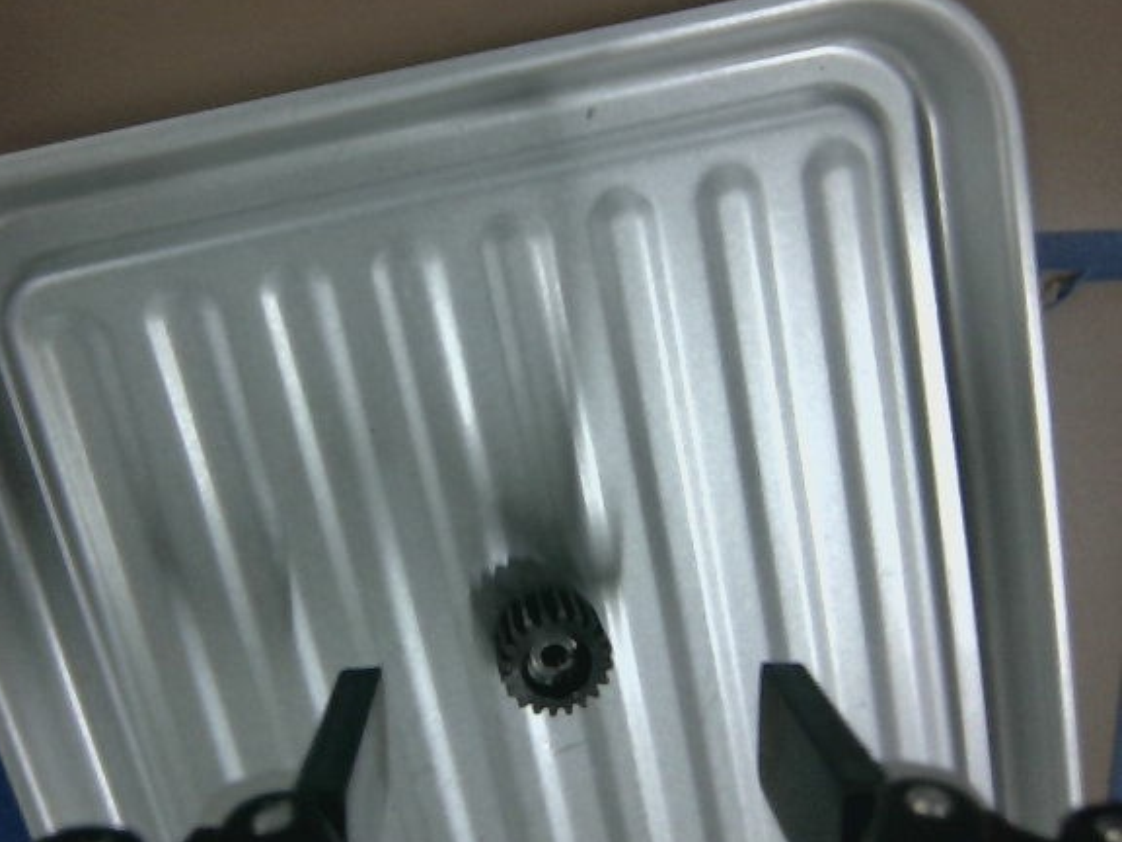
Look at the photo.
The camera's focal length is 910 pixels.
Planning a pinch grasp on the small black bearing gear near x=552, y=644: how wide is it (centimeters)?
Something like 2.2 cm.
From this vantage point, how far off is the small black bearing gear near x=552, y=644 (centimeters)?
Roughly 17.3 cm from the viewpoint.
